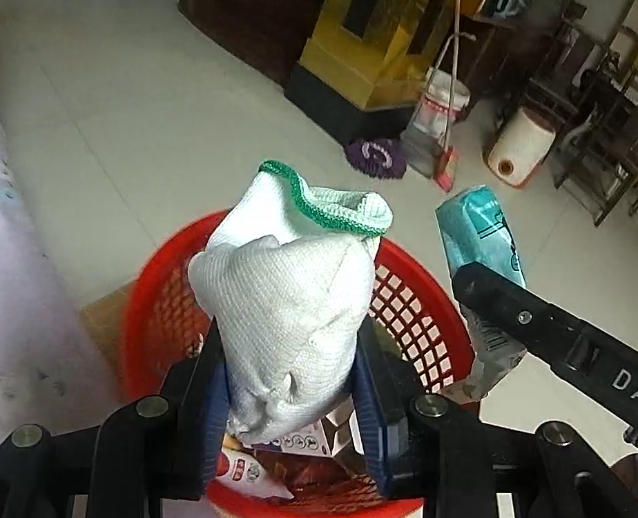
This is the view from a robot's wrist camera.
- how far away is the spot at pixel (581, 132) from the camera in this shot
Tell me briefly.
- 8.9 ft, roughly.
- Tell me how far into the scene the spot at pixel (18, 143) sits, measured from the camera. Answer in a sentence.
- The spot at pixel (18, 143) sits about 4.2 ft away.
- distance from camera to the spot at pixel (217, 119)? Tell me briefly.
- 5.8 ft from the camera.
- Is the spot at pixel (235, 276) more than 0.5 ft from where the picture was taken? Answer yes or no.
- No.
